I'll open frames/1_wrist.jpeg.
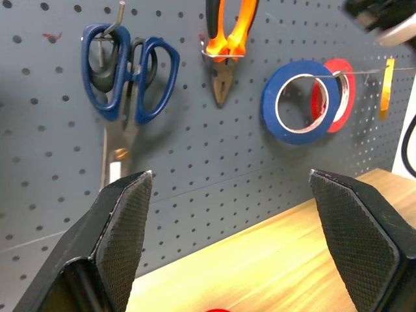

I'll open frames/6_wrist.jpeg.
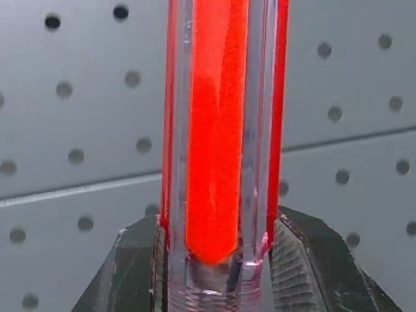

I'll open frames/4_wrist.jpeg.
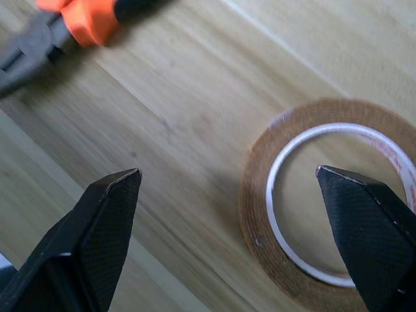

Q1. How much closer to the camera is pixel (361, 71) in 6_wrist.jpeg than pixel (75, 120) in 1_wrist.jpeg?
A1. 3.9 centimeters.

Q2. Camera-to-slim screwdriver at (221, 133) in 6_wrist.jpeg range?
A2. 8.8 centimeters.

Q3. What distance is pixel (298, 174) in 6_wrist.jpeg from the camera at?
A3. 19.9 centimeters.

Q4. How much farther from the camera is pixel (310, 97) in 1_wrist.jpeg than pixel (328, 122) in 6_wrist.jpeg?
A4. 18.5 centimeters.

